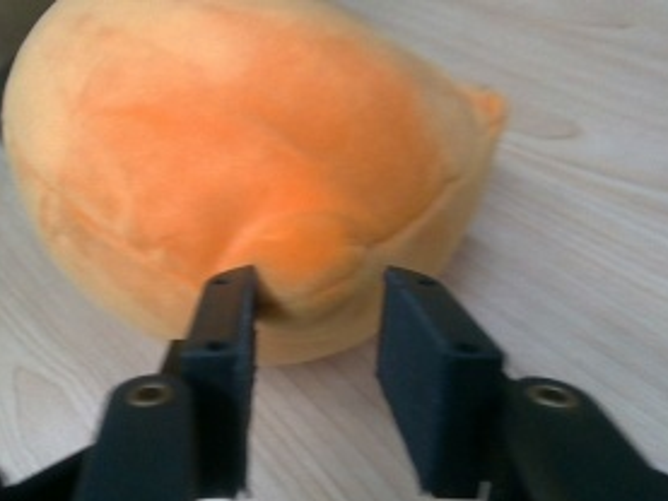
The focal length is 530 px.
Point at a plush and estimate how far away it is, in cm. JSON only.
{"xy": [235, 136], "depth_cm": 13.0}
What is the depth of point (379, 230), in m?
0.120
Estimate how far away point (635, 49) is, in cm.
21.7
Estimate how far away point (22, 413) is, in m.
0.203
